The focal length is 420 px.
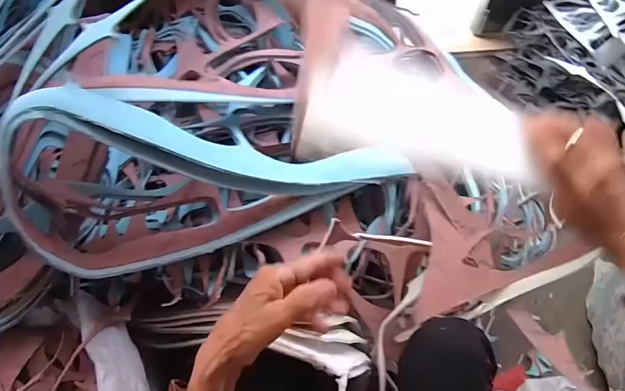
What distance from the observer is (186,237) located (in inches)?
20.45

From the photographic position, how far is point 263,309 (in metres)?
0.306

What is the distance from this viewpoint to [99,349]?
408mm

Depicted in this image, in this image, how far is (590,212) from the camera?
255 mm

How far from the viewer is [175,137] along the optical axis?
429mm

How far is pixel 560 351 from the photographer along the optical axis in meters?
0.579

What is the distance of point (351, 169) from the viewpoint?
0.570m

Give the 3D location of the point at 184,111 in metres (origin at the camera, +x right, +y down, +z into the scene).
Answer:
(-0.223, -0.143, 0.681)

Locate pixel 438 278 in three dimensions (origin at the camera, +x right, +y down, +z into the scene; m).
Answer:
(0.175, 0.116, 0.557)

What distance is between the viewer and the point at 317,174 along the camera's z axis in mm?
549

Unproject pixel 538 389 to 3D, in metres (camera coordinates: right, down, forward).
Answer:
(0.511, 0.452, 0.789)

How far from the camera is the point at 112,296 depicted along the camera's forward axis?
0.523 metres

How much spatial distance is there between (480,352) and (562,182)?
0.239m
